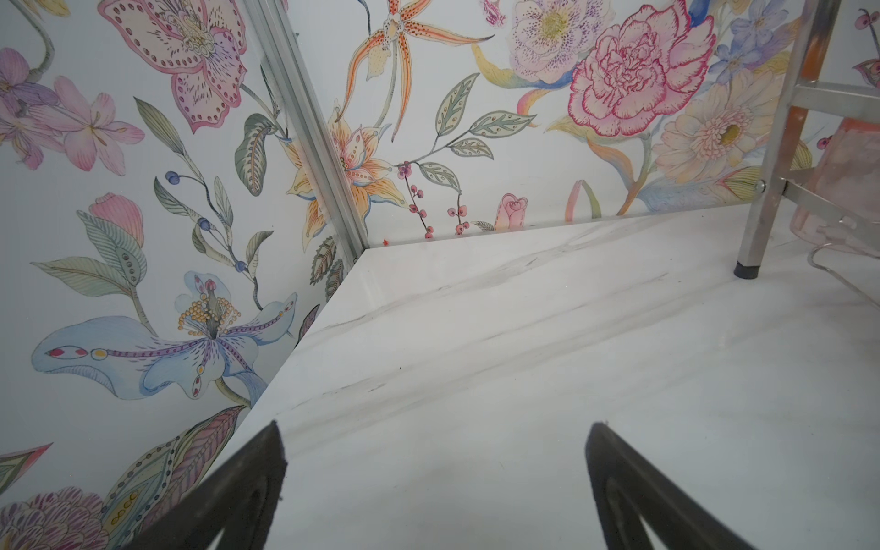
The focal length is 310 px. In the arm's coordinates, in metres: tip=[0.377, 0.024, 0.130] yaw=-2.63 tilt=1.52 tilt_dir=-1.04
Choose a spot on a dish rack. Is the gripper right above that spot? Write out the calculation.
Dish rack: pixel (795, 98)
Spot straight below the gripper: below the picture
Gap right in the picture ≈ 0.273 m
Gap up in the picture ≈ 0.190 m
Picture right, in the arm's axes = (cos(yaw), sin(yaw)) = (cos(-2.63), sin(-2.63)) = (-0.872, -0.490)
Picture up, in the arm's axes = (-sin(yaw), cos(yaw)) = (0.490, -0.872)
Move = gap right × picture right + gap up × picture up = 0.273 × (-0.872, -0.490) + 0.190 × (0.490, -0.872) = (-0.145, -0.299) m
Target = tip + move = (0.377, 0.024) + (-0.145, -0.299) = (0.232, -0.275) m
Length of the move = √((-0.145)² + (-0.299)²) = 0.332 m
Lined up (within 0.02 m)? 0.332 ≥ 0.02, so no
